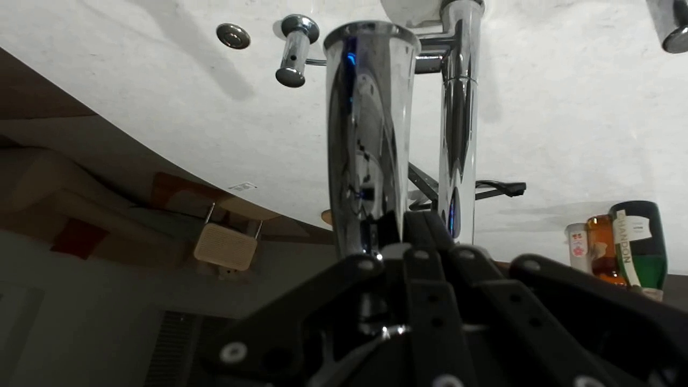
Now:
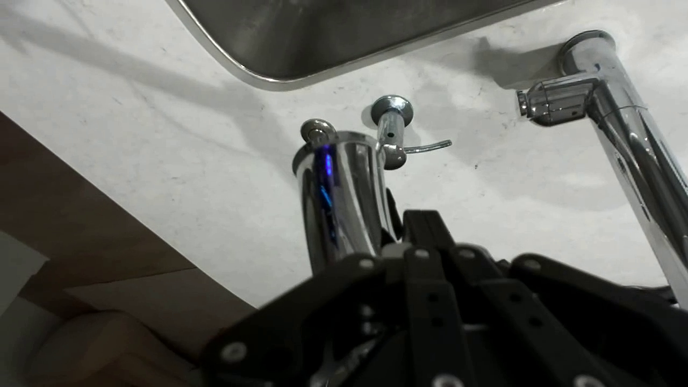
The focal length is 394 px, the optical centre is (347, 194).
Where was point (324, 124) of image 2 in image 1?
[239, 30]
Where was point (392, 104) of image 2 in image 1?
[300, 23]
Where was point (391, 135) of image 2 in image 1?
[294, 58]
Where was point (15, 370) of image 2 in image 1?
out of view
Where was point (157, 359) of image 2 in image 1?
[94, 197]
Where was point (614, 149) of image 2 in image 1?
[444, 109]
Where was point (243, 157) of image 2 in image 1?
[162, 46]
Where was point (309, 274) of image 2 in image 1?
[234, 149]
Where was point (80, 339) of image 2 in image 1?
[7, 173]
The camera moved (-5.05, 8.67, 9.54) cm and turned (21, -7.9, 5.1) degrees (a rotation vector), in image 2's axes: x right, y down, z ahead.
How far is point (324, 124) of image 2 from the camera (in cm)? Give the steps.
Match in image 1: (239, 30)
Lens distortion: small
Corrected for the turn = (239, 30) rotated by (-21, 7.9, -5.1) degrees = (295, 192)
Shift in y = 192 − 124 = 68 px
Pixels from centre = 192 − 194 = -2 px
Depth = (focal length × move down − pixels from centre × move ahead) ÷ shift = (394 × 8.67 − (-2) × 9.54) ÷ 68 = (3415.98 − (-19.08)) ÷ 68 = 3435.06 ÷ 68 = 50.5 cm
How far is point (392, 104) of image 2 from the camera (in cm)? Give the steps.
Match in image 1: (300, 23)
Lens distortion: small
Corrected for the turn = (300, 23) rotated by (-21, 7.9, -5.1) degrees = (349, 180)
Shift in y = 180 − 104 = 76 px
Pixels from centre = 180 − 194 = -14 px
Depth = (focal length × move down − pixels from centre × move ahead) ÷ shift = (394 × 8.67 − (-14) × 9.54) ÷ 76 = (3415.98 − (-133.56)) ÷ 76 = 3549.54 ÷ 76 = 46.7 cm
